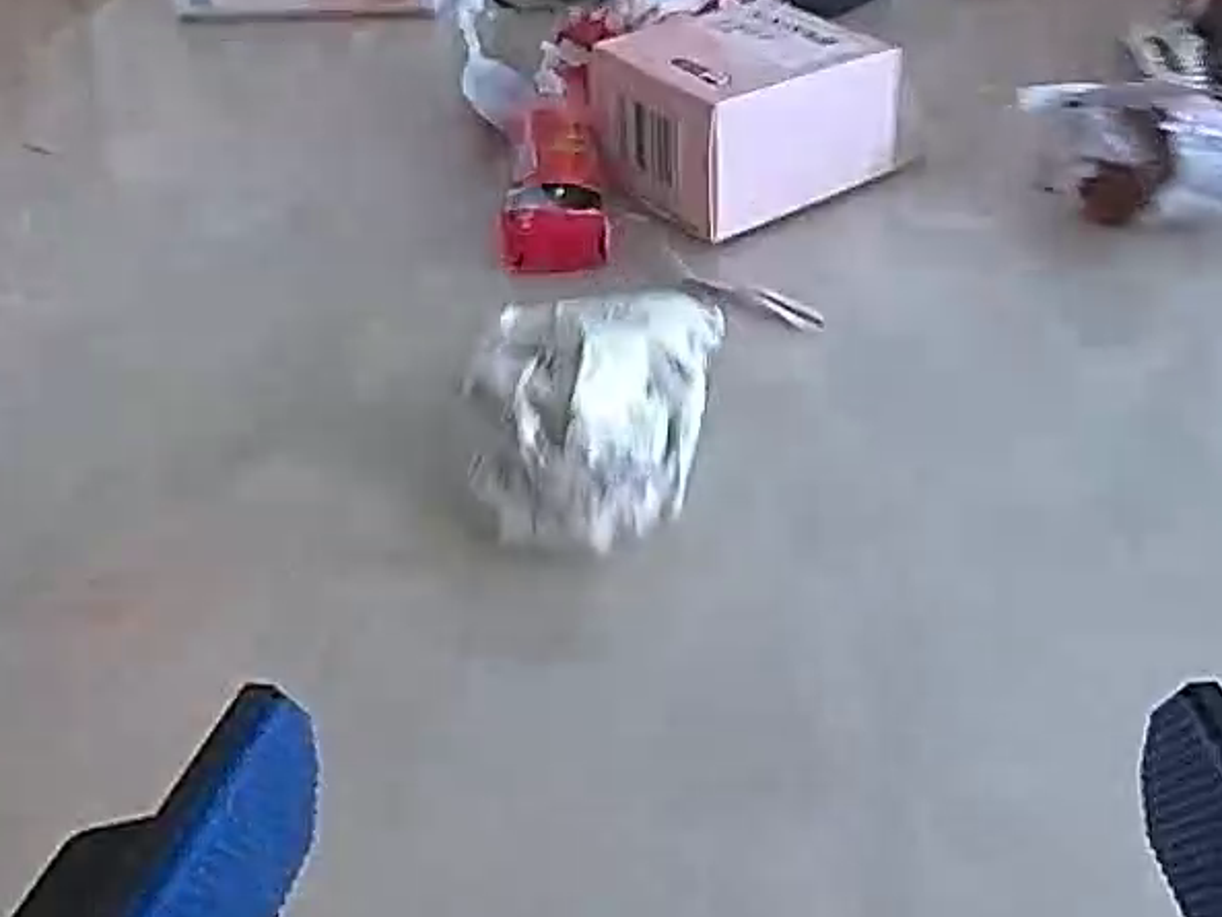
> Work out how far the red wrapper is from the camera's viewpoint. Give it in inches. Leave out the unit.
14.3
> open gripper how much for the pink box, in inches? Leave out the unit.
3.8
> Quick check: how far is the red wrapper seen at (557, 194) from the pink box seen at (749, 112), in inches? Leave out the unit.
2.4
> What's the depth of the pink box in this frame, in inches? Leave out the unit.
13.9
